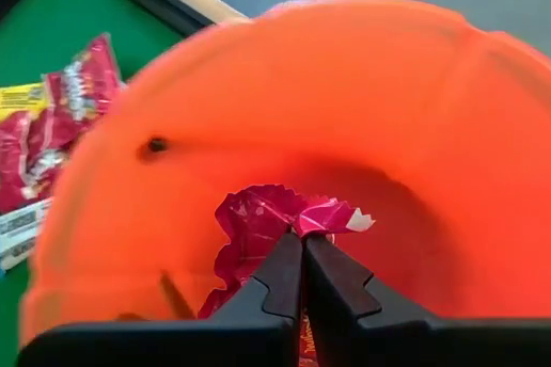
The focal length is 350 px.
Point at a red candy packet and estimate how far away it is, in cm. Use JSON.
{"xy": [84, 86], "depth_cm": 26.1}
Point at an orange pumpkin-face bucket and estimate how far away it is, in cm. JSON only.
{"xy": [355, 100], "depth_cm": 15.5}
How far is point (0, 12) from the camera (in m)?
0.334
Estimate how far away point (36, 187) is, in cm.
26.6
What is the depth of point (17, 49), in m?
0.322
